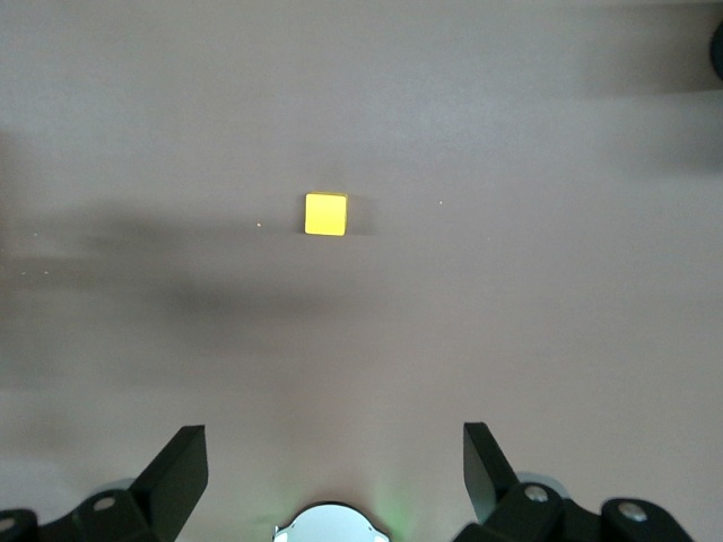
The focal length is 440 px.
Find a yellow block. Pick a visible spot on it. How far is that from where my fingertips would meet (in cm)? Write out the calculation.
Where the fingertips would meet: pixel (335, 431), depth ≈ 16.4 cm
Yellow block: pixel (324, 208), depth ≈ 53.9 cm
Ahead = object depth − fingertip depth = 53.9 − 16.4 = 37.5 cm
Right of the fingertips ≈ -3.8 cm
Down from the fingertips ≈ -13.9 cm
Total distance = √(ahead² + right² + down²) = √(37.5² + (-3.8)² + (-13.9)²) = 40.2 cm
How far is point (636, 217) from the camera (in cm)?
58.0
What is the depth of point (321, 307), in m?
0.621
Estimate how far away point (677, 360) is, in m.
0.630
